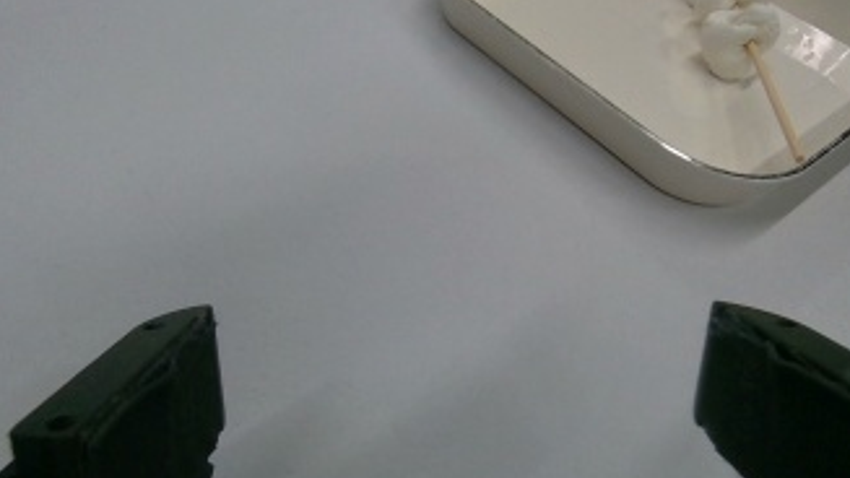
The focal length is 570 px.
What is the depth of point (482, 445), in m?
0.12
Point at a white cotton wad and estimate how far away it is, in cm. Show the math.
Pixel: (739, 27)
Opposite edges: (703, 41), (775, 41)
Apparent span = 775 - 703 = 72 px
Physical span ≈ 2.8 cm
Distance from the camera = focal length * physical span / apparent span = 570 * 2.8 / 72 = 22.2 cm
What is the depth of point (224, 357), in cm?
13.0
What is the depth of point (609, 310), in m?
0.15
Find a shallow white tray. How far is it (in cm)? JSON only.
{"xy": [596, 45], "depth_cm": 21.3}
